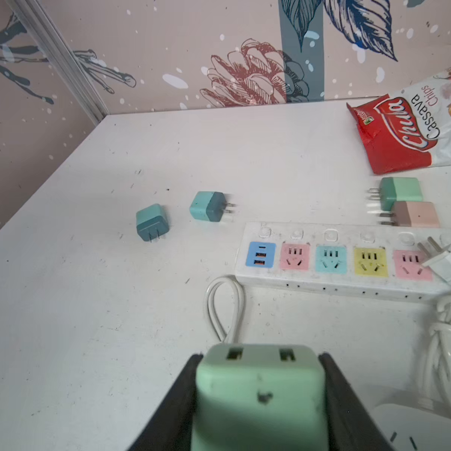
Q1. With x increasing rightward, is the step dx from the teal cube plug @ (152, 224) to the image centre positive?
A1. Yes.

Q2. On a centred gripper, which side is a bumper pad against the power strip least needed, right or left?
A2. Left.

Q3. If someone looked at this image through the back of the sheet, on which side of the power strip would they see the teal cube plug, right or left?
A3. Right.

